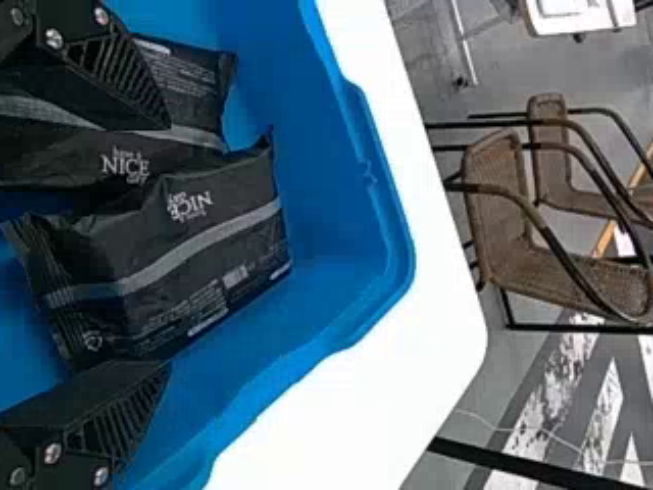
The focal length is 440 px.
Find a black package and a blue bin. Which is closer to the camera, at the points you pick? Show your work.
Black package: at (145, 268), depth ≈ 18.3 cm
Blue bin: at (309, 319), depth ≈ 22.8 cm
Depths: 18.3 < 22.8
Closer to the camera: black package
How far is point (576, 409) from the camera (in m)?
2.802
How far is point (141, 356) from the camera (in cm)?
19.4
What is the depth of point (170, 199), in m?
0.192
